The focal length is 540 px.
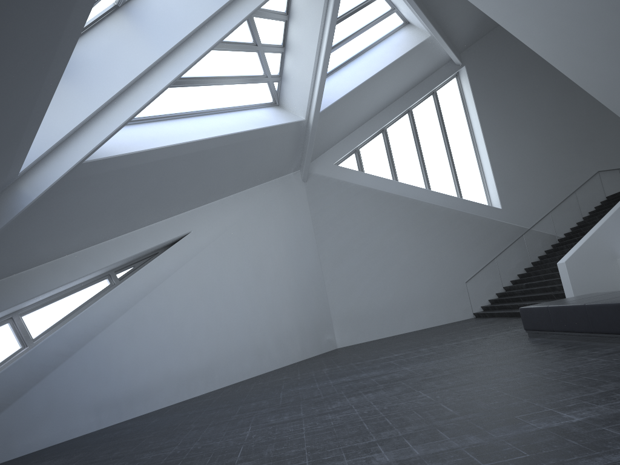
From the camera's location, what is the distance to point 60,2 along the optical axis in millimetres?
3759

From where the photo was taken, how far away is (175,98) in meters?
12.1

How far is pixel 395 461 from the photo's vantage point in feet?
13.3

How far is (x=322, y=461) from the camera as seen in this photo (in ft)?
14.7

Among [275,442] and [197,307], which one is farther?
[197,307]

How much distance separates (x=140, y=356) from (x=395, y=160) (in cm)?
1269

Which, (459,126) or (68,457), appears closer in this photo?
(68,457)

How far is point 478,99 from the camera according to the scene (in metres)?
21.0

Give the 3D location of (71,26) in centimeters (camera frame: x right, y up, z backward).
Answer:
(-192, 166, -432)

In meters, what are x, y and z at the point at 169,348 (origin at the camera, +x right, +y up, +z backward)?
(-2.87, -2.37, -10.99)

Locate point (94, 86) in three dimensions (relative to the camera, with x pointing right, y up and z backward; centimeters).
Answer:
(-340, 230, -848)

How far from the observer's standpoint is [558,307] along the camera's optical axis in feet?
28.7

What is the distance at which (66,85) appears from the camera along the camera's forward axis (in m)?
8.27

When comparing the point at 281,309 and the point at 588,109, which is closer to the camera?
the point at 281,309

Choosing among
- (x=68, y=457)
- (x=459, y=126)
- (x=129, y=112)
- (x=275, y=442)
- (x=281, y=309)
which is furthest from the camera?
(x=459, y=126)

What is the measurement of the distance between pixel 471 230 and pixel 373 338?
18.3ft

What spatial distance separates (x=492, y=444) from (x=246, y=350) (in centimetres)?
968

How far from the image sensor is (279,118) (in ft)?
50.4

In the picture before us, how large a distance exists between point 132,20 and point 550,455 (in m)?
8.65

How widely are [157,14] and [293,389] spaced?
687 centimetres

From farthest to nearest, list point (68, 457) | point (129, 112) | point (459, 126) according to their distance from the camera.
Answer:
point (459, 126), point (129, 112), point (68, 457)

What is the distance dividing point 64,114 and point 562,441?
7.80 meters

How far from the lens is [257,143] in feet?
46.8
